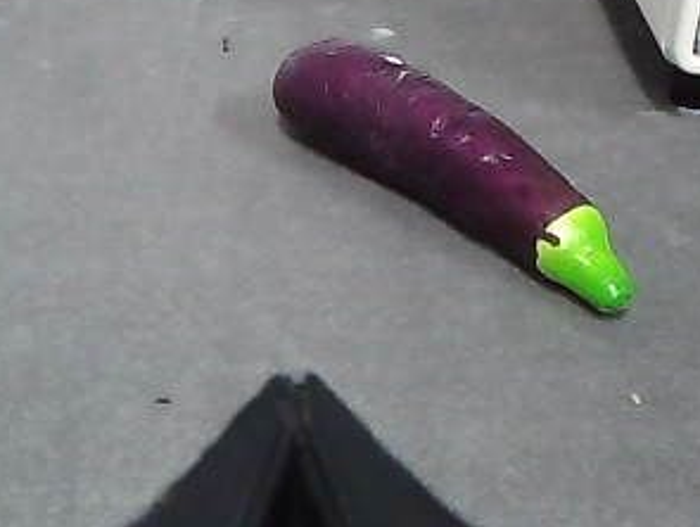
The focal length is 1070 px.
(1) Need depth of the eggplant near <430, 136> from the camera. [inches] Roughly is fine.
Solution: Its depth is about 14 inches.
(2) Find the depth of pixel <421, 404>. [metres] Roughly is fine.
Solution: Estimated at 0.31 metres.
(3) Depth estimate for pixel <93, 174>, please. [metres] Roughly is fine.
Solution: It's 0.40 metres away.
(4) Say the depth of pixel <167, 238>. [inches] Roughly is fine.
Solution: Roughly 15 inches.
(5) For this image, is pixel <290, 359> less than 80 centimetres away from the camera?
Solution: Yes
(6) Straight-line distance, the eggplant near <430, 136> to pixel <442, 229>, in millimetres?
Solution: Looks like 33 millimetres.
